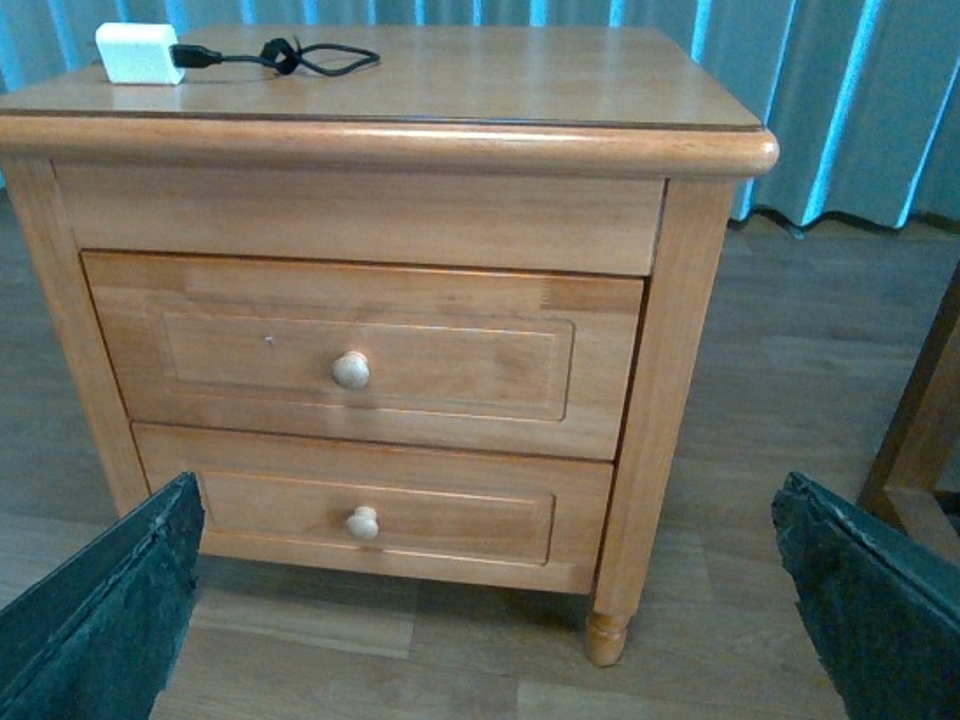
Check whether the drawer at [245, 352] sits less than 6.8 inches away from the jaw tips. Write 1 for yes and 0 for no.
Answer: 0
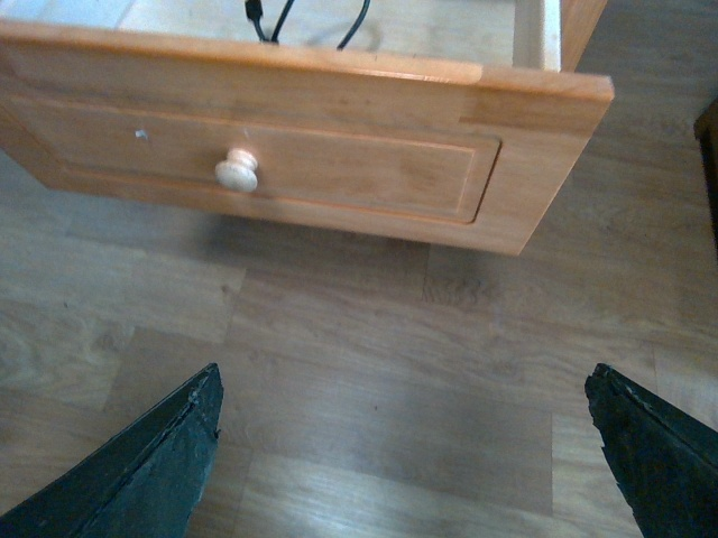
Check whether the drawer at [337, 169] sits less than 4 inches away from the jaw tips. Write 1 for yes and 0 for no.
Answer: 0
